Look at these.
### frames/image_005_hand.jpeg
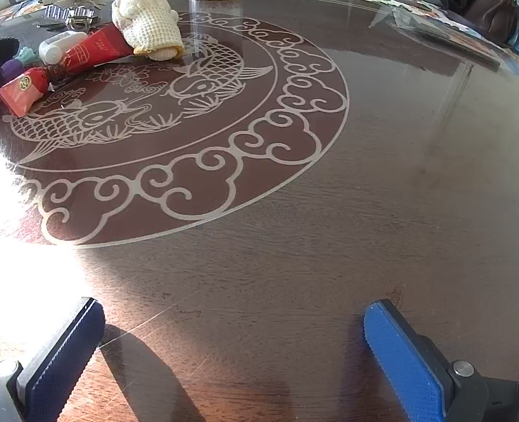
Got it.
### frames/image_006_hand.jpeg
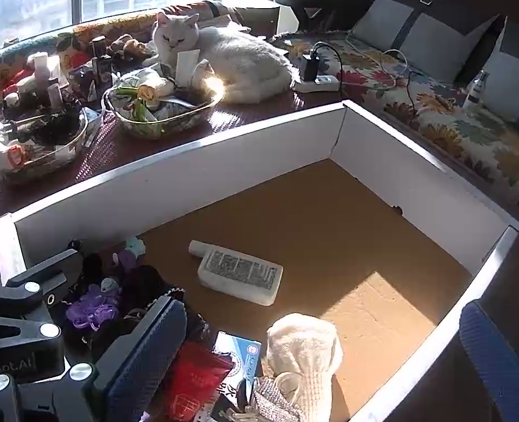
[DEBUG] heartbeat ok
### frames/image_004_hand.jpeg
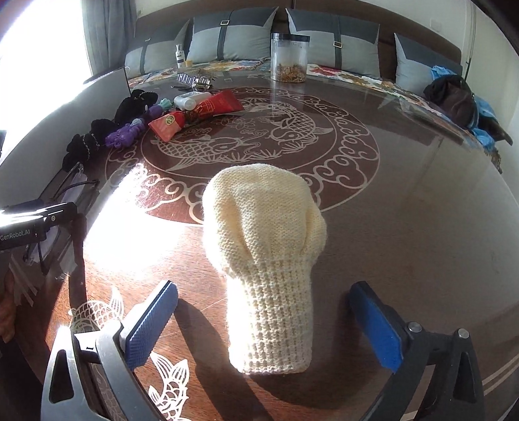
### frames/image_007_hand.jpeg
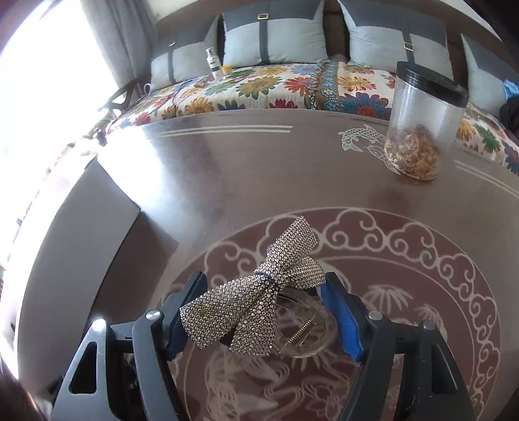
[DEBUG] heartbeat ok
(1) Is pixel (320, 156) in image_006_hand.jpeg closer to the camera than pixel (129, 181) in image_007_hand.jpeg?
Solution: no
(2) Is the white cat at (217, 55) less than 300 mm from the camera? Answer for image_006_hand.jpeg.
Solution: no
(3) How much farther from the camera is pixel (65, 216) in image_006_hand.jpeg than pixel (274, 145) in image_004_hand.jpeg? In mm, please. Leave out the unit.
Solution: 89
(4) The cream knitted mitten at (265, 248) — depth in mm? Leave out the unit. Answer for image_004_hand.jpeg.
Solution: 83
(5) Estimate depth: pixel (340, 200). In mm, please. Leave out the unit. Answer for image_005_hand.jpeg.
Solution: 151
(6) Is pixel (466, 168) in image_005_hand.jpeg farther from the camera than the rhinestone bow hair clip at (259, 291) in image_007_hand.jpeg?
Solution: yes
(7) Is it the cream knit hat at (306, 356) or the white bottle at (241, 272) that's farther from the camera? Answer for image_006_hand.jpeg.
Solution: white bottle
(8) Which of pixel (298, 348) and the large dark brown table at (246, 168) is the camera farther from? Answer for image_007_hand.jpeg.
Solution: large dark brown table at (246, 168)
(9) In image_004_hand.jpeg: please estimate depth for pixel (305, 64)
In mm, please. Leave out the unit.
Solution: 368
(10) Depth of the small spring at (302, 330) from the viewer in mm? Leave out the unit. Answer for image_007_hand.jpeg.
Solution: 122
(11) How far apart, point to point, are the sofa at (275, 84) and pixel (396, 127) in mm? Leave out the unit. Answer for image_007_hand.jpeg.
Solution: 527
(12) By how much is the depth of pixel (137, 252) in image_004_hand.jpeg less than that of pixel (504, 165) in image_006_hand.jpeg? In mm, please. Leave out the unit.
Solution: 611
